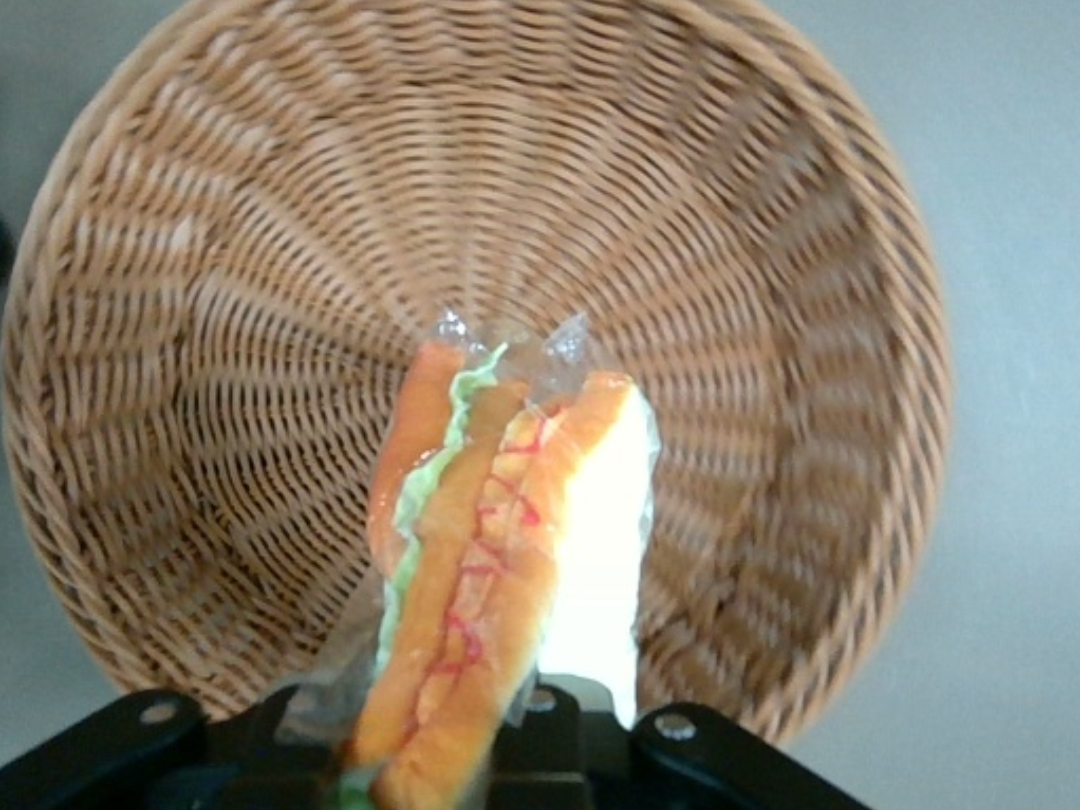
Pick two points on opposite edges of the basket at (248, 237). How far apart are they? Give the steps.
True size ≈ 28.3 cm
Edge pixels: (12, 294), (943, 339)
Size in the image = sqrt((943 - 12)^2 + (339 - 294)^2) = 932 px
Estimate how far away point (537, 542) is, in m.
0.140
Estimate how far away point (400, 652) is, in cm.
12.1
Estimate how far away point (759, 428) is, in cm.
28.8
